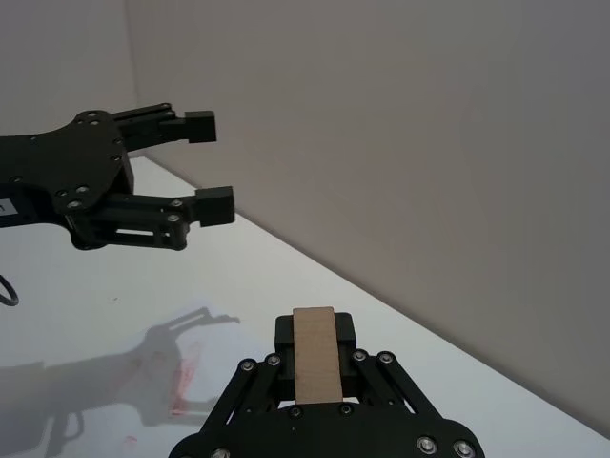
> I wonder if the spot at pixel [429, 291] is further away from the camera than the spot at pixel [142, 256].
nope
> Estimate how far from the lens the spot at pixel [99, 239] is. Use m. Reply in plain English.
Maybe 0.165m.
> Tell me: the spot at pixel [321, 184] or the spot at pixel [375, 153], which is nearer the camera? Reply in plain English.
That would be the spot at pixel [375, 153].
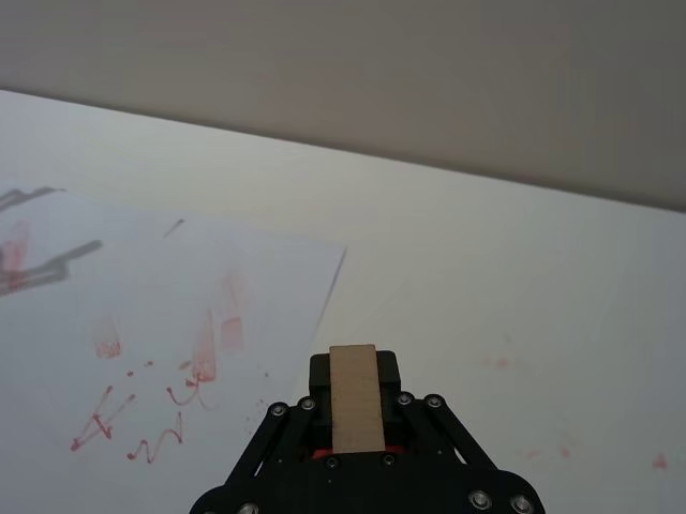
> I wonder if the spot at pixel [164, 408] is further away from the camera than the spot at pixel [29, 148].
nope
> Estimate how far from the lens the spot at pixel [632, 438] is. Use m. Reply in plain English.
Maybe 0.216m.
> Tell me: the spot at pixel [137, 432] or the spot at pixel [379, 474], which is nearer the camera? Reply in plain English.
That would be the spot at pixel [379, 474].
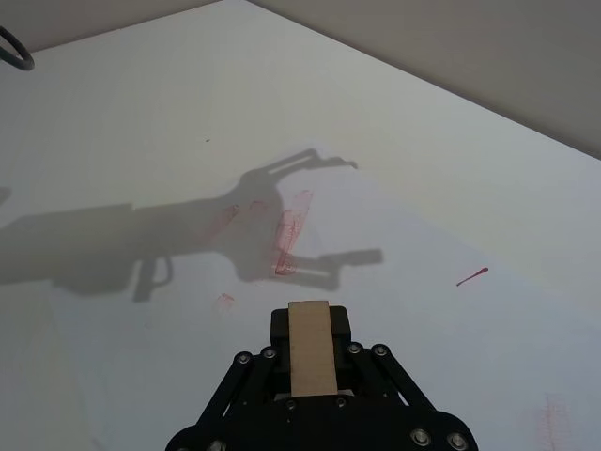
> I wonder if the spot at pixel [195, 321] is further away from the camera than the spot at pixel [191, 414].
yep
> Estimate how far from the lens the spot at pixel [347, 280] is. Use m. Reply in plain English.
Maybe 0.198m.
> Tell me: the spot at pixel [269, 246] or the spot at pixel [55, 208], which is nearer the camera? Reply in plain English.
That would be the spot at pixel [269, 246].
